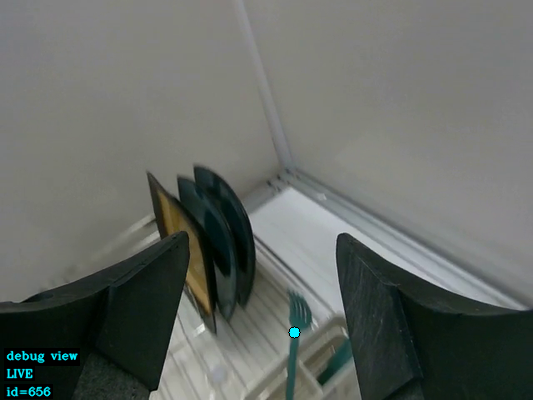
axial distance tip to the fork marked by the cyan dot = 1.5 centimetres
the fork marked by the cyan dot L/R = right
